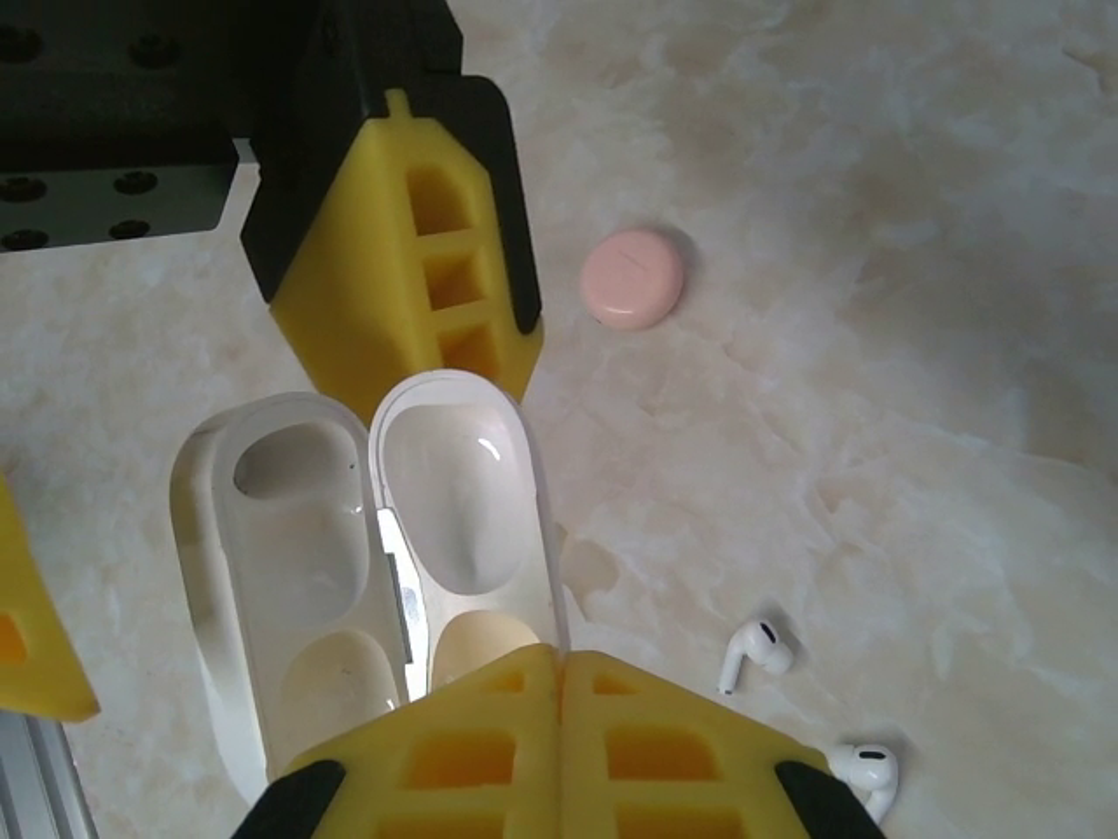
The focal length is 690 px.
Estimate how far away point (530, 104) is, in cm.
39.2
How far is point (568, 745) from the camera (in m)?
0.067
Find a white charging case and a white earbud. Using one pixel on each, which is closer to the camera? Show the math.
White charging case: pixel (362, 567), depth ≈ 9.5 cm
White earbud: pixel (867, 768), depth ≈ 23.5 cm
Depths: 9.5 < 23.5
Answer: white charging case
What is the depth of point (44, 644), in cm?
7.0
